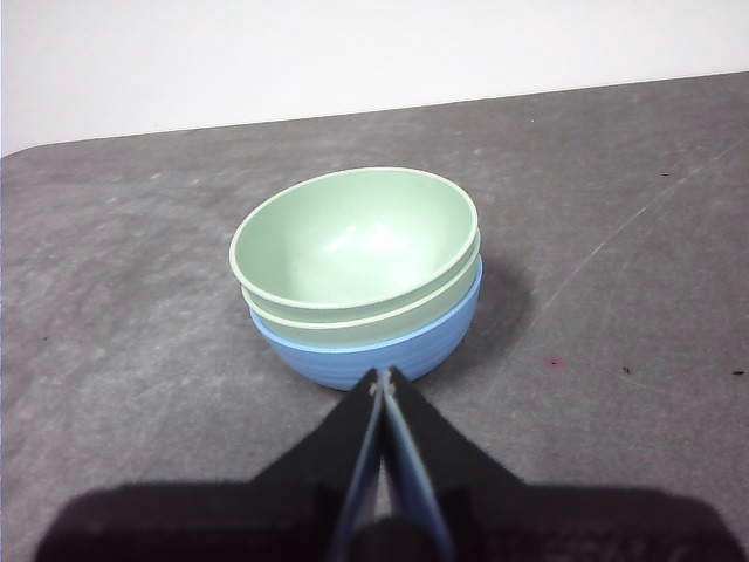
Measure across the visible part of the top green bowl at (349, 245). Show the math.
Physical size ≈ 12.8 cm
Edge pixels: (233, 270), (476, 217)
Size in pixels = √((476 - 233)² + (270 - 217)²) = 249 px
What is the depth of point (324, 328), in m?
0.247
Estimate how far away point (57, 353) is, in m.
0.391
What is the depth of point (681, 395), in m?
0.265
